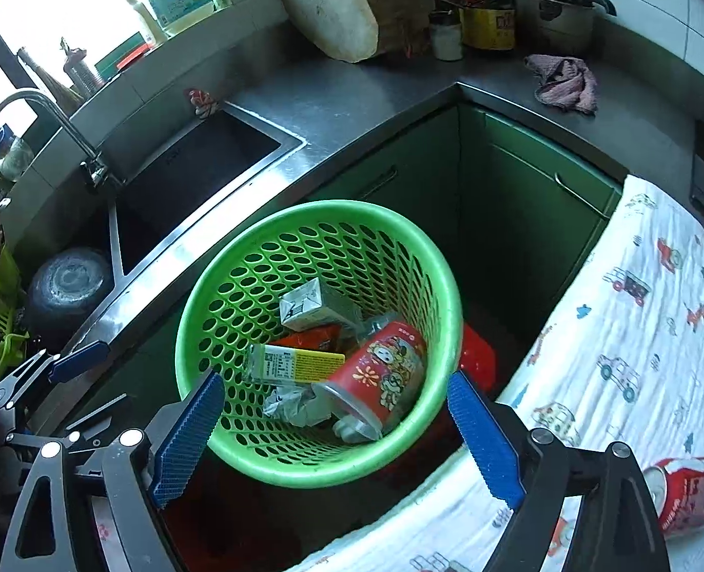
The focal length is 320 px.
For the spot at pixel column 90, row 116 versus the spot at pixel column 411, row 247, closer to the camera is the spot at pixel column 411, row 247.
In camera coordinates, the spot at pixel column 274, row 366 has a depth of 12.6 inches.
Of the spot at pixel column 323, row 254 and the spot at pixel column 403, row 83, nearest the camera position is the spot at pixel column 323, row 254.
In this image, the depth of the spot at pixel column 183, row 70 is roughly 22.1 inches.
